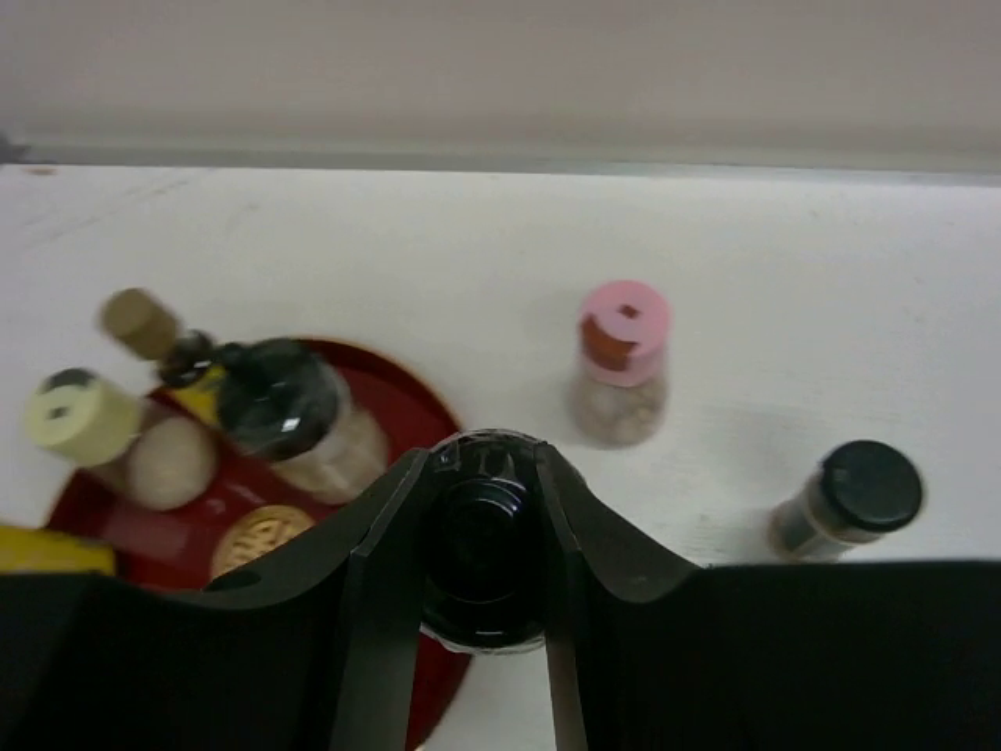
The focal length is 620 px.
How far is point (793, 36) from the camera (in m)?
0.39
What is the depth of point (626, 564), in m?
0.08
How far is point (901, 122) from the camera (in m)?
0.44
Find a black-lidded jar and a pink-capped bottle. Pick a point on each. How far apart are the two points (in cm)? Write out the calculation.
Black-lidded jar: at (864, 493), depth ≈ 26.0 cm
Pink-capped bottle: at (620, 387), depth ≈ 32.9 cm
Offset in the image plane ≈ 10.2 cm
Depth offset = 32.9 - 26.0 = 6.9 cm
Distance = √(offset in the image plane² + depth offset²) = √(10.2² + 6.9²) = 12.3 cm
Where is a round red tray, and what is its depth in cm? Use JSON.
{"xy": [165, 548], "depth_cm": 40.2}
